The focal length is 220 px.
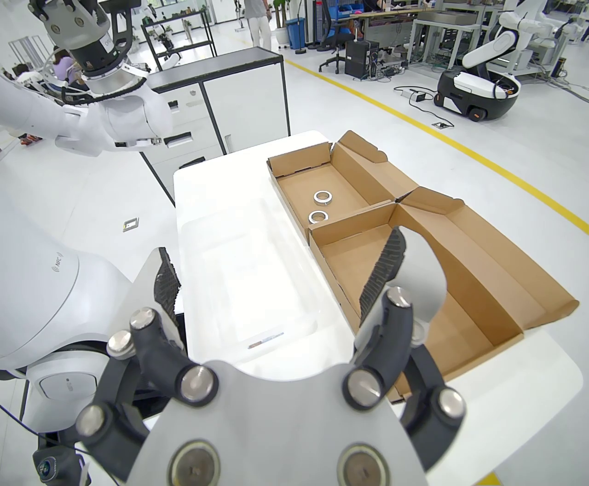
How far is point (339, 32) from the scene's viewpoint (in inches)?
138.75

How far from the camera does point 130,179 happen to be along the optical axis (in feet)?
6.949

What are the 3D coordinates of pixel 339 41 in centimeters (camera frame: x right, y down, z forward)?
(91.4, -313.6, 348.3)

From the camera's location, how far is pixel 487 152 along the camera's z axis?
173.0 centimetres

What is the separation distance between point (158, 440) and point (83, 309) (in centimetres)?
45.0

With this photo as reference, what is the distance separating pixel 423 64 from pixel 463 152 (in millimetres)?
2546

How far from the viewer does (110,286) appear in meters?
0.423

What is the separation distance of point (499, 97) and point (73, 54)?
296.8cm

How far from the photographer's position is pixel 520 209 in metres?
1.329

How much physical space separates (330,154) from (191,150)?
720 mm

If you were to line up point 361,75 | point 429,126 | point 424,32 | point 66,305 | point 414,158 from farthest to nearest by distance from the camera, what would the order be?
point 424,32
point 361,75
point 429,126
point 414,158
point 66,305

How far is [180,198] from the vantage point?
70.3 cm

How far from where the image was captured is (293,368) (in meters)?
0.364

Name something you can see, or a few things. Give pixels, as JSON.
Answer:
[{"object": "clear tray", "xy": [230, 276]}]

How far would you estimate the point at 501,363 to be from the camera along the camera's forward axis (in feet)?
1.069

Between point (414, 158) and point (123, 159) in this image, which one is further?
point (123, 159)

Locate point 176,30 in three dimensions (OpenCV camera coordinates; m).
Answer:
(-2.016, -3.815, 3.961)

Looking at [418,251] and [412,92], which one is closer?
[418,251]
